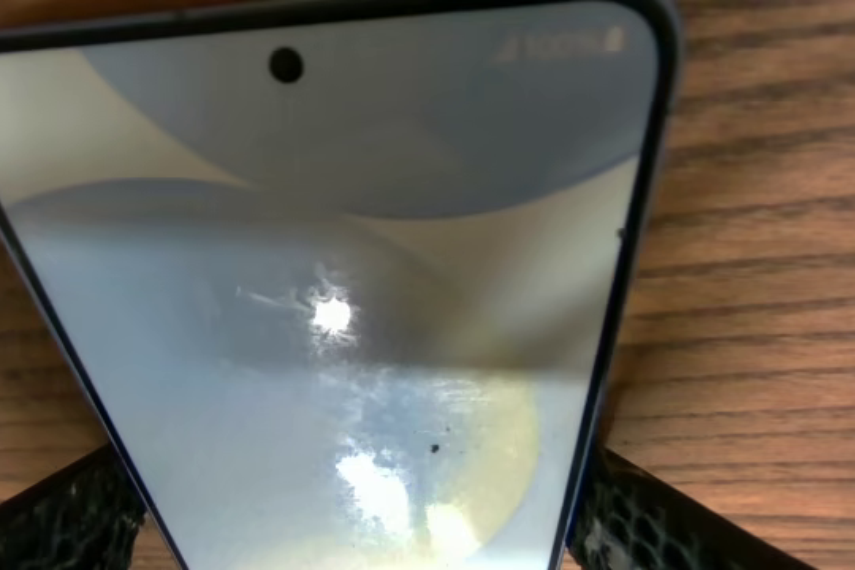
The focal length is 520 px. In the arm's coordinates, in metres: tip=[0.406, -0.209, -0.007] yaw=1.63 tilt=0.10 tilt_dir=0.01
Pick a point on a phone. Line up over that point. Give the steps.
Phone: at (317, 189)
Going straight down, the gripper lands at: (356, 468)
Error right in the image ~ -0.005 m
Error up in the image ~ 0.058 m
Image right, in the arm's axes = (cos(yaw), sin(yaw)) = (cos(1.63), sin(1.63)) = (-0.059, 0.998)
Image up, in the arm's axes = (-sin(yaw), cos(yaw)) = (-0.998, -0.059)
Move = error right * image right + error up * image up = -0.005 * (-0.059, 0.998) + 0.058 * (-0.998, -0.059) = (-0.058, -0.008) m
New position = tip + move = (0.406, -0.209) + (-0.058, -0.008) = (0.348, -0.217) m
Length of the move = sqrt((-0.058)**2 + (-0.008)**2) = 0.059 m
Lined up before moving (within 0.02 m)? 0.059 >= 0.02, so no
